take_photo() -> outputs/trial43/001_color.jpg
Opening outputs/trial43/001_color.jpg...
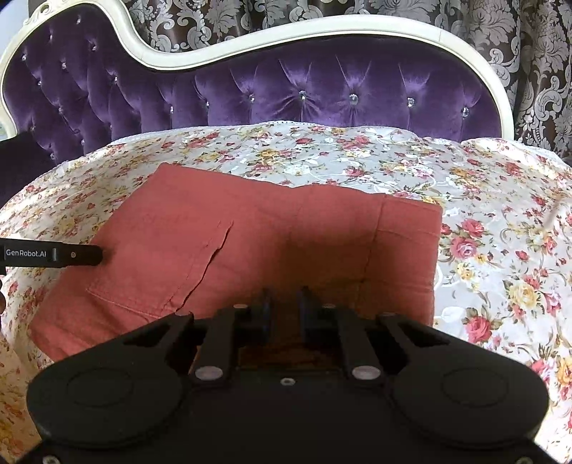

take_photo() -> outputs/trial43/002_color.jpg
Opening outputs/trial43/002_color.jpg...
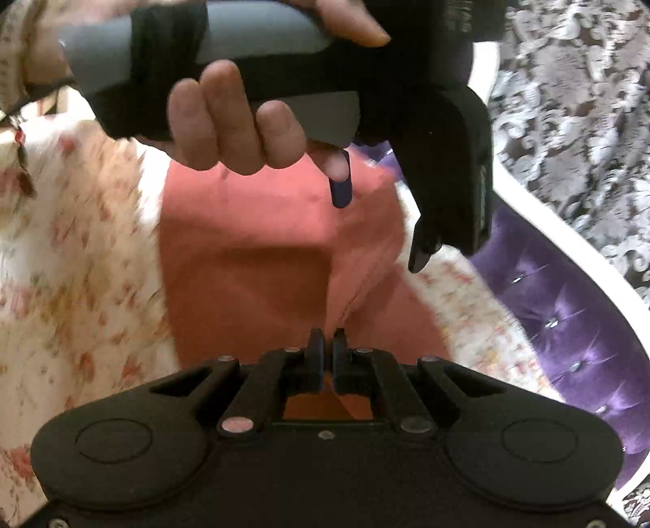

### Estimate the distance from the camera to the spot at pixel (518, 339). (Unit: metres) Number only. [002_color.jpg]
0.380

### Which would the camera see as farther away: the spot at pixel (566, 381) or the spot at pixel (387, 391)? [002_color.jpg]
spot at pixel (566, 381)

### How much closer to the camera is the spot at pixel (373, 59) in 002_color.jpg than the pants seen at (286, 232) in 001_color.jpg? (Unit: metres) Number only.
0.088

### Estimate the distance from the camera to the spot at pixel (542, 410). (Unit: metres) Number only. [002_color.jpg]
0.052

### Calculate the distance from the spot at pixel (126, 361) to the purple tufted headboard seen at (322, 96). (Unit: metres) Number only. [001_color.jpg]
0.449

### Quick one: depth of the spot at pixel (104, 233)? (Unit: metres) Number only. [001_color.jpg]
0.219

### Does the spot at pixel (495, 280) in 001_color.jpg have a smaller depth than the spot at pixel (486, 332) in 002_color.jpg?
Yes

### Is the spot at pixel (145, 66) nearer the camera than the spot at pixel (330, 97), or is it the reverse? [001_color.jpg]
spot at pixel (330, 97)

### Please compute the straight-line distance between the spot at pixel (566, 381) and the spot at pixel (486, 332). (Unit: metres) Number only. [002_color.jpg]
0.202

